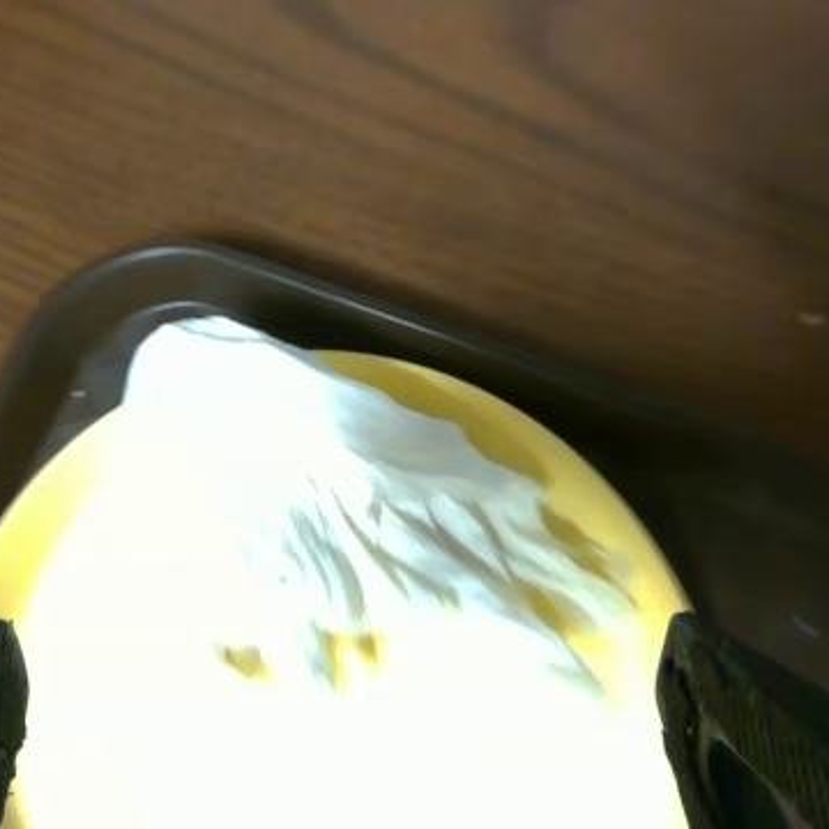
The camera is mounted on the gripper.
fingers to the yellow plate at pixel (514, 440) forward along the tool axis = 4 inches
